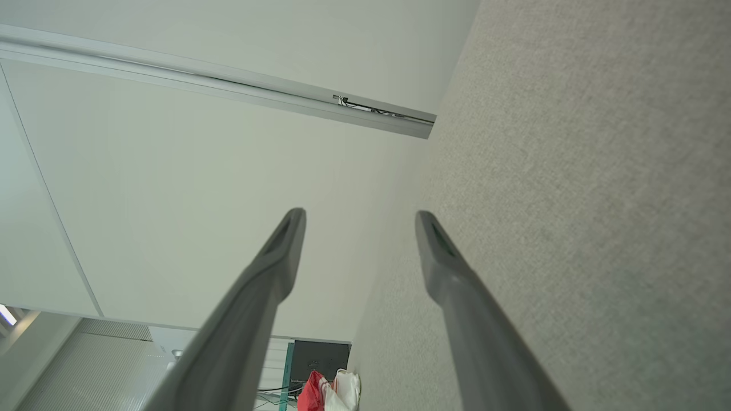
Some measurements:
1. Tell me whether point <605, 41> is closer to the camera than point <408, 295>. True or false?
True.
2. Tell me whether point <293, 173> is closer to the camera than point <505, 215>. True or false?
False.
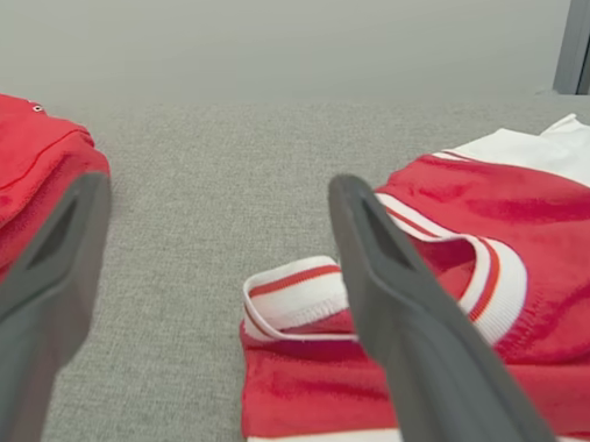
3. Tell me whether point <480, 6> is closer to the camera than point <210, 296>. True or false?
False.
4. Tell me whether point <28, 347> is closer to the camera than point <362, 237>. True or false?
True.
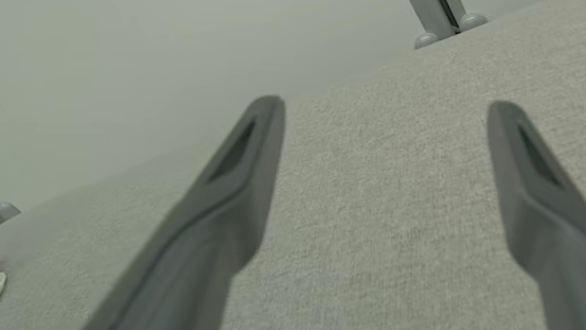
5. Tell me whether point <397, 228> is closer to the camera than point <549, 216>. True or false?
False.
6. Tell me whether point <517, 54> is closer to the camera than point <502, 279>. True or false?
False.
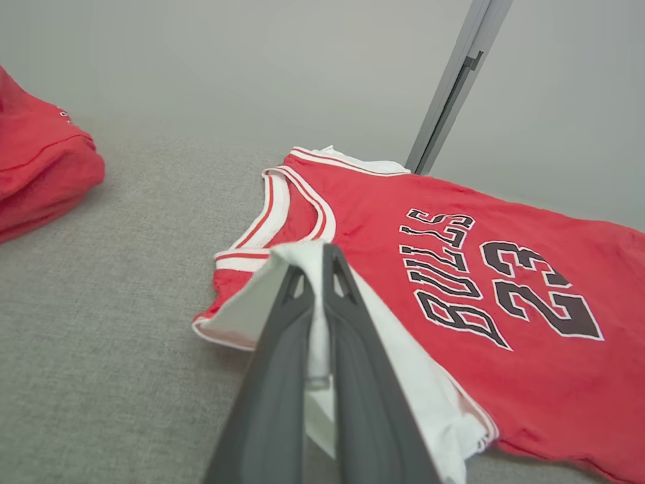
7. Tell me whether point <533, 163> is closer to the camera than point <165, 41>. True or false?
False.
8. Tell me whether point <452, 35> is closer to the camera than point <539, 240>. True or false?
False.
